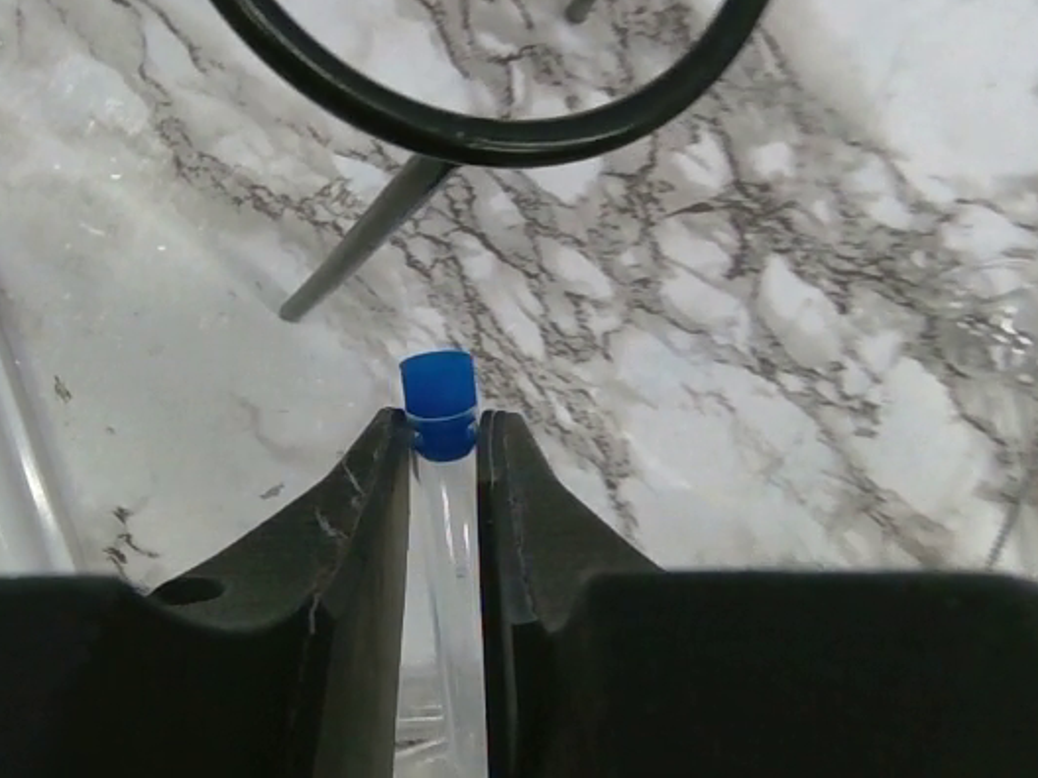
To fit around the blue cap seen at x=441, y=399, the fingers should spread 1.2 cm.
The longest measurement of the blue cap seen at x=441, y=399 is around 1.8 cm.
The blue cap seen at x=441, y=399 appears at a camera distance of 14.0 cm.
